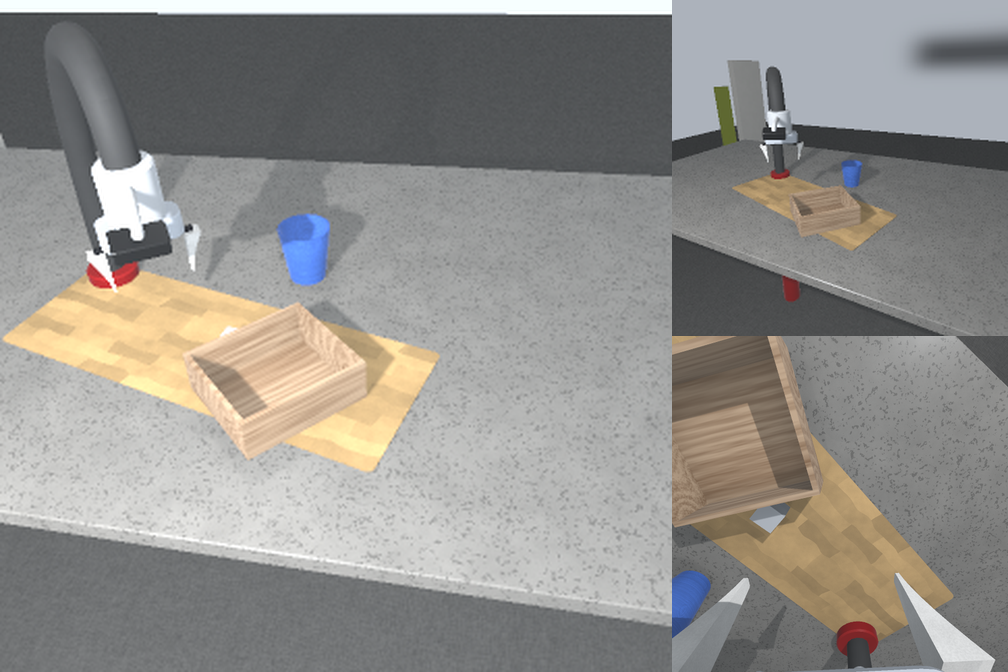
If I'm looking through this camera, how far away is the cup located at (x=687, y=598)?
Around 300 mm.
depth of the bin located at (x=737, y=428)
The bin located at (x=737, y=428) sits about 256 mm away.
Tell me the distance from the camera to the block located at (x=770, y=516).
Approximately 268 mm.
